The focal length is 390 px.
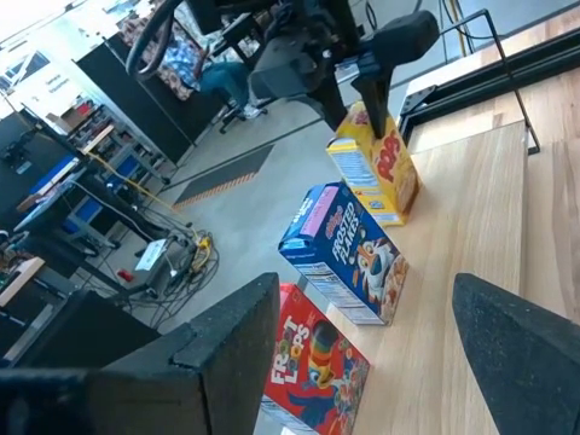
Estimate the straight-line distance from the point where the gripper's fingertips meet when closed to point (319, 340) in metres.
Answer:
0.196

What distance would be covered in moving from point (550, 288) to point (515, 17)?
2.905 m

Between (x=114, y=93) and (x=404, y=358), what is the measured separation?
5.366 meters

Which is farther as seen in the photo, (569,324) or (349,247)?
(349,247)

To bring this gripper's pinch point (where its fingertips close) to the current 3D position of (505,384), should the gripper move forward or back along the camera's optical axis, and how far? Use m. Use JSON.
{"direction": "back", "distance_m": 0.033}

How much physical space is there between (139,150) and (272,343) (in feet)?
18.040

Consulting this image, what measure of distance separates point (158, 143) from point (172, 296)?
115.71 inches

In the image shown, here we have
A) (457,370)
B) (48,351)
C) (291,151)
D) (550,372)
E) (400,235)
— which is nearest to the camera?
(550,372)

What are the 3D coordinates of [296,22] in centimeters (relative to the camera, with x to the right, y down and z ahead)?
(0.6, -16.3, 32.7)

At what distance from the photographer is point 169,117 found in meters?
5.298

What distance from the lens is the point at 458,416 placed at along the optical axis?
0.258 m

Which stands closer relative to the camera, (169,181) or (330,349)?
(330,349)

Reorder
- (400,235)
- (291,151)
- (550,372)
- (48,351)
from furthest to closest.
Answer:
(291,151)
(48,351)
(400,235)
(550,372)

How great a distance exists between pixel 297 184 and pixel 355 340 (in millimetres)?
2514

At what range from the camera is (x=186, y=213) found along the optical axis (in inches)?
157.02

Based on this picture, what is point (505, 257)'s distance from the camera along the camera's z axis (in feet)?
1.037

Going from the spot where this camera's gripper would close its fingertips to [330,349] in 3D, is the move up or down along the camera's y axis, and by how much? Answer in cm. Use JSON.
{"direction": "down", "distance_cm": 8.1}

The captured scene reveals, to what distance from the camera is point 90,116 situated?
16.520 ft

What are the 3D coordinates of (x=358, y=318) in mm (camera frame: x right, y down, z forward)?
(65, 95, 364)

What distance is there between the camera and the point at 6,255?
2.554 meters

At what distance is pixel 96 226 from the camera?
4.057 meters

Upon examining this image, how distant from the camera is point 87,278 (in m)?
3.331

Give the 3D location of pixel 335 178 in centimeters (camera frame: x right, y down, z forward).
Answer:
(30.1, -25.6, 254.7)

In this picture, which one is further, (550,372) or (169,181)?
(169,181)

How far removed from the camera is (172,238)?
3.309 m

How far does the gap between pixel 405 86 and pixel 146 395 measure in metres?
3.166

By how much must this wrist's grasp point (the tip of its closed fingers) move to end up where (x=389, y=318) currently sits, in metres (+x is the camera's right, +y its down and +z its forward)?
(0.070, 0.073, 0.245)
